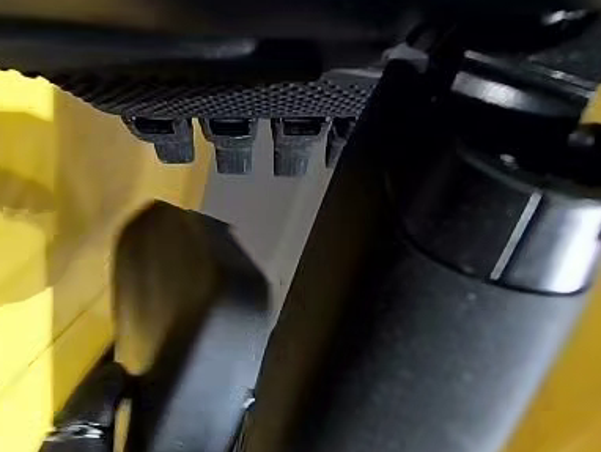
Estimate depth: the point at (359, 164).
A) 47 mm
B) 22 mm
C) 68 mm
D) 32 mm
C) 68 mm
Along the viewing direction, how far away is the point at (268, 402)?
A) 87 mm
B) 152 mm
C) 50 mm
A) 87 mm
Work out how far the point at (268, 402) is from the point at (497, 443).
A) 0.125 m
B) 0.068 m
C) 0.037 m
C) 0.037 m
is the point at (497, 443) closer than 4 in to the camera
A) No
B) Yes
B) Yes
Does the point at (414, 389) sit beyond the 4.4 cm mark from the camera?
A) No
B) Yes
B) Yes
